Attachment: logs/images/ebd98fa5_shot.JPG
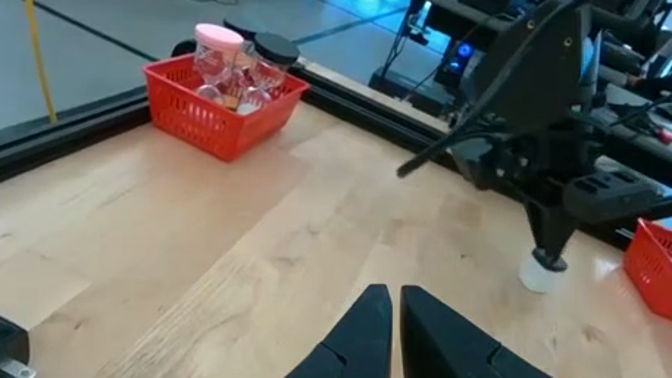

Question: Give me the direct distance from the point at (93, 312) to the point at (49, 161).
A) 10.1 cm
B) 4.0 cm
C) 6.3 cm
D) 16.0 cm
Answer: D

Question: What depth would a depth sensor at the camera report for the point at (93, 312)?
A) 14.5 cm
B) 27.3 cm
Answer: B

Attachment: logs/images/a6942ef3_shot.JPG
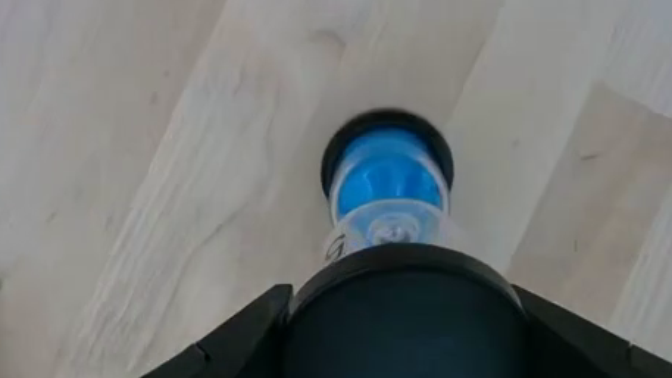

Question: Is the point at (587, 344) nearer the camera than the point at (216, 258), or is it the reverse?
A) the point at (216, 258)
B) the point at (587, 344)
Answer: B

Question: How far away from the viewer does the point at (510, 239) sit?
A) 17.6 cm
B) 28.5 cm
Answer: A

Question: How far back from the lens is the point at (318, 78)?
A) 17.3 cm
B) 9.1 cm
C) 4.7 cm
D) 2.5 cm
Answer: A

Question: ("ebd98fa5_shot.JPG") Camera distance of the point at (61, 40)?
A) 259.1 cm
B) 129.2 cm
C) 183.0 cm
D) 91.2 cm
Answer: A

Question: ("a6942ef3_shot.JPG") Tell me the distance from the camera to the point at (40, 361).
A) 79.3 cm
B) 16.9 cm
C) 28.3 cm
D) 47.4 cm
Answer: B

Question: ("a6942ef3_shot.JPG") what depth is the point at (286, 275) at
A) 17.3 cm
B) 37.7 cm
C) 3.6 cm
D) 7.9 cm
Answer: A

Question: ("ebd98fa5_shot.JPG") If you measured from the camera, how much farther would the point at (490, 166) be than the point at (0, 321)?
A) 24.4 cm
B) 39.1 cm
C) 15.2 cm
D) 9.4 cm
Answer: C

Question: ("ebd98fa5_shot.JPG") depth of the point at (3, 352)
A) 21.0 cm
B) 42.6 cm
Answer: A

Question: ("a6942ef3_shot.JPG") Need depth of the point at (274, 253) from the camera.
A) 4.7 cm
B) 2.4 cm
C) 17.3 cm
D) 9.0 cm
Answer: C

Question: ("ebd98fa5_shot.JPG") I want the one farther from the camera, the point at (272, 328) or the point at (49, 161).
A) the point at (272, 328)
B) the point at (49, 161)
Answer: B

